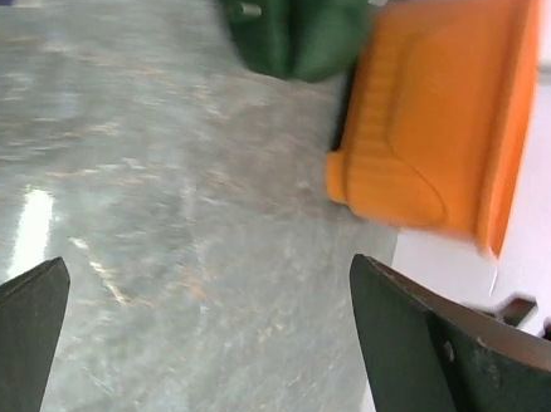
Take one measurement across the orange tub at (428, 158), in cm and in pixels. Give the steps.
Actual size ≈ 23.2 cm
Edges: (410, 226), (457, 0)
Apparent size = √((457 − 410)² + (226 − 0)²) = 231 px
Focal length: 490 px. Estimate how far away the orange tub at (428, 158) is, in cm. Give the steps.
Depth = focal length × actual size ÷ apparent size = 490 × 23.2 ÷ 231 = 49.2 cm
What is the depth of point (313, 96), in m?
0.485
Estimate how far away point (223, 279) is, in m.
0.401
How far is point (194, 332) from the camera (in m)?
0.379
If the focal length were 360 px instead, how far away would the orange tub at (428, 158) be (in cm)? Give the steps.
Depth = focal length × actual size ÷ apparent size = 360 × 23.2 ÷ 231 = 36.2 cm
